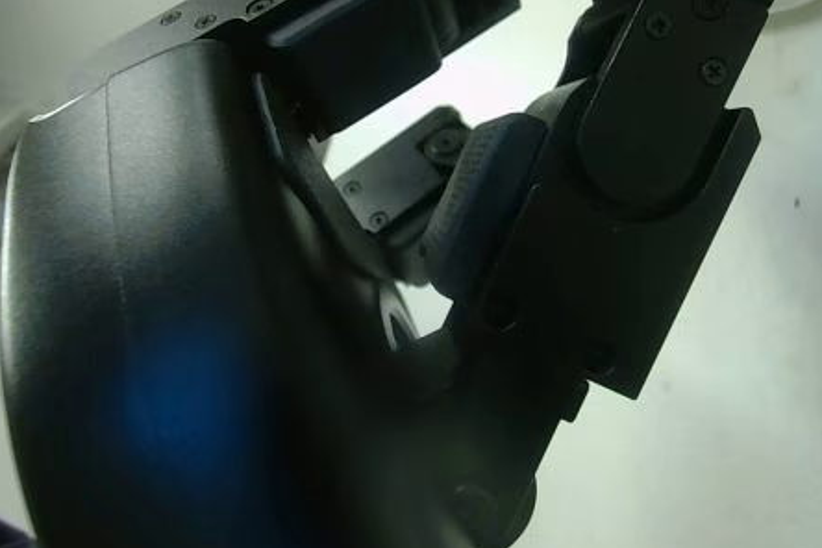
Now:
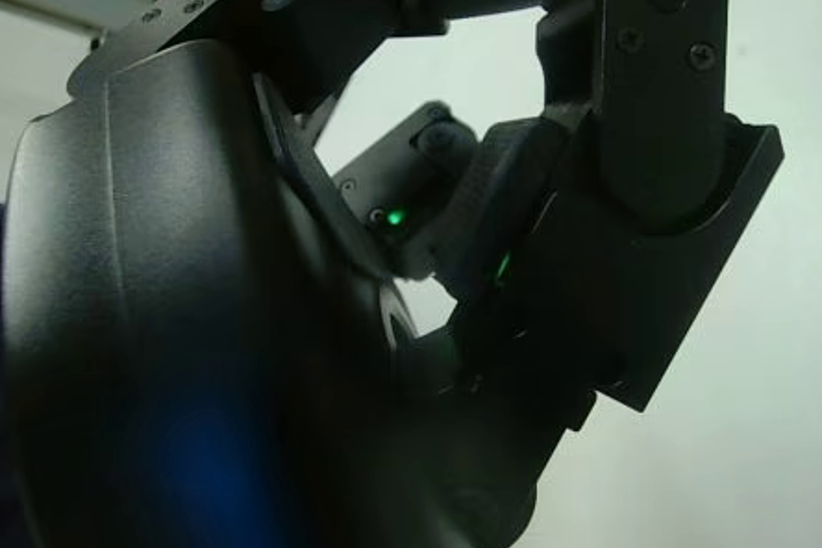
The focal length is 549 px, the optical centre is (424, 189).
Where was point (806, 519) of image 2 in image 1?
out of view
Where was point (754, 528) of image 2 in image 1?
out of view
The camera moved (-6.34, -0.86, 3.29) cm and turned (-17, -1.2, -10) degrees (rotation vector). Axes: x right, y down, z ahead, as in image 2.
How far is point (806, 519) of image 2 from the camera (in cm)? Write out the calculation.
Same point in image 1: out of view, so can't triangulate
Depth ≈ 16.7 cm
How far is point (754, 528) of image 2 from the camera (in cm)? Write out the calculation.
Same point in image 1: out of view, so can't triangulate
Depth ≈ 17.9 cm
